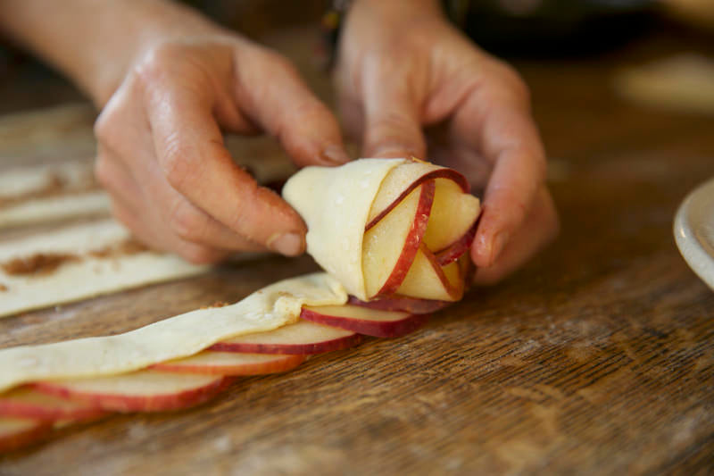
> Along whichever side is longest, how long is the apple slice at pixel (139,389)? Answer in a sentence.
That's around 0.059 m.
> Please work out how wide the rolled pastry rose is. Tell me briefly.
Probably around 0.051 m.
> What's the camera depth reading for the rolled pastry rose? Tell me briefly.
0.259 m.
> How far is the rolled pastry rose at pixel (388,227) away from the apple slice at pixel (139,389)? Answer in a sentence.
I'd say 0.096 m.
> what is distance of the apple slice at pixel (139,389) to the camera
Tell me briefly.
Roughly 0.234 m.
